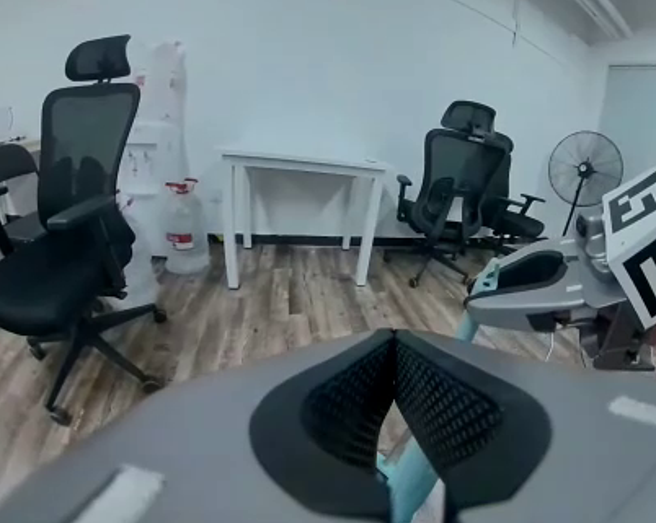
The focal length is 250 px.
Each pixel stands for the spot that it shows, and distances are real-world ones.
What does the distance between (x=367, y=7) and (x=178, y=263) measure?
195.1cm

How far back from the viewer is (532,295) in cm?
14.6

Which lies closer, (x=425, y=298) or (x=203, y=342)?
(x=203, y=342)

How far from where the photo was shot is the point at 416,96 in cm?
138.3

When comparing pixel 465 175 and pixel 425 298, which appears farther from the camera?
pixel 425 298

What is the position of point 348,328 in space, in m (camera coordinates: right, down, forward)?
(0.092, 0.327, 1.211)

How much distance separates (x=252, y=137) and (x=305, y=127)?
0.346 metres

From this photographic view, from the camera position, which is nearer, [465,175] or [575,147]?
[465,175]

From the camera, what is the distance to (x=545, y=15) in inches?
38.10

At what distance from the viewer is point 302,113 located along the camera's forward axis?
140.0 cm

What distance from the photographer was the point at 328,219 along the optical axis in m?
1.790

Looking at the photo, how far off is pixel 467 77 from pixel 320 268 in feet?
5.830

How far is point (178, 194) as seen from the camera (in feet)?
4.255

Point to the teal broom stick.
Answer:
(395, 497)

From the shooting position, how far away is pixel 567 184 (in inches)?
62.75

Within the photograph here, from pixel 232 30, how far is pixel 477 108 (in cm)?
151.7

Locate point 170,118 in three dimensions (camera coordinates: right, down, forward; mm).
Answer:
(-973, -788, 1246)

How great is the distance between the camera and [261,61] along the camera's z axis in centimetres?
121.5
